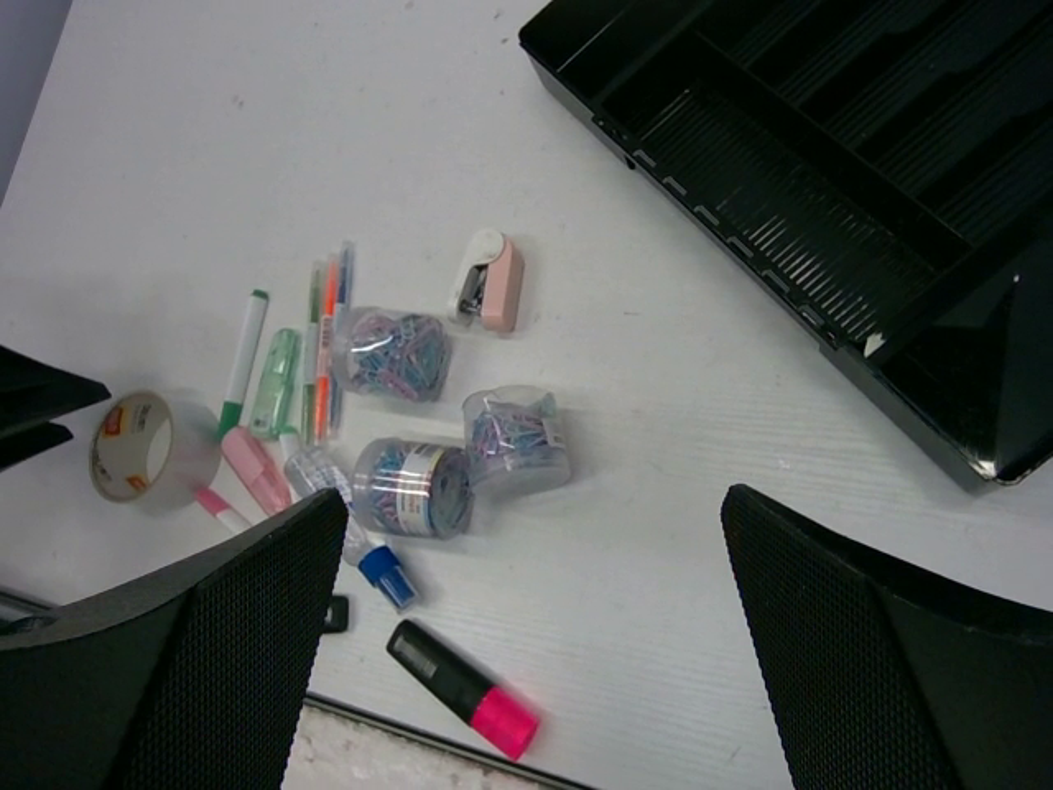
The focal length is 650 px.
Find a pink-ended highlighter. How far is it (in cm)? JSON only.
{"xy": [481, 703], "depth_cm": 36.5}
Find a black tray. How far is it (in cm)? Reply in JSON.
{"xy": [861, 144], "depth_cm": 36.1}
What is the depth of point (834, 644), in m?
0.10
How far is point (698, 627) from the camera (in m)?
0.35
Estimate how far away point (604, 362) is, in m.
0.40
